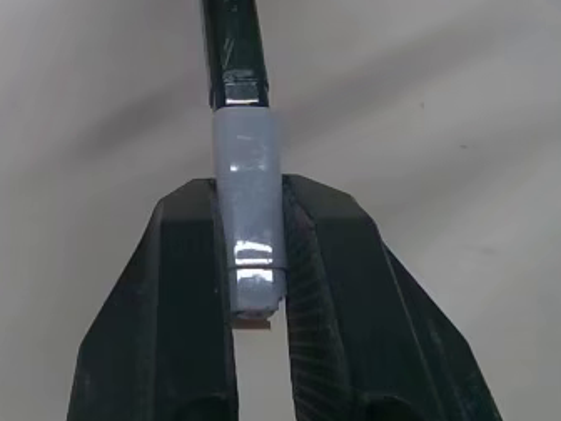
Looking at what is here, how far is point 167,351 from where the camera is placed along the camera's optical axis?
6.4 centimetres

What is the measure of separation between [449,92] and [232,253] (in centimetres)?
10.8

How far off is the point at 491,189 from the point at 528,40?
0.143ft

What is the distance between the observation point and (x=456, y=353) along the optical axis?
0.069 m

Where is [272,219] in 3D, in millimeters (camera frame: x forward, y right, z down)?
(93, -1, 1)

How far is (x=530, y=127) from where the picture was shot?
169mm

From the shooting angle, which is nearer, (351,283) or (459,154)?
(351,283)

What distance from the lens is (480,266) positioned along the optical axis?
16.0cm

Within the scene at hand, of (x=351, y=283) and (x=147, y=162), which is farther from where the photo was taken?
(x=147, y=162)

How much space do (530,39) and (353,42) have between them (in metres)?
0.046

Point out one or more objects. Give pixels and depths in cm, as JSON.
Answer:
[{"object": "cap", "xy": [249, 206], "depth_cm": 9.3}]

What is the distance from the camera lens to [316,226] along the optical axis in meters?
0.080

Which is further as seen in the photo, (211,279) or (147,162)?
(147,162)

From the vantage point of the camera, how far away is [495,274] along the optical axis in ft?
0.518

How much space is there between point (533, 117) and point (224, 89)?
0.099 m

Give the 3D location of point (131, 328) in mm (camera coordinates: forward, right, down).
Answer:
(68, -16, 12)

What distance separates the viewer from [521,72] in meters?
0.176

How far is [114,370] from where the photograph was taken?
0.064m
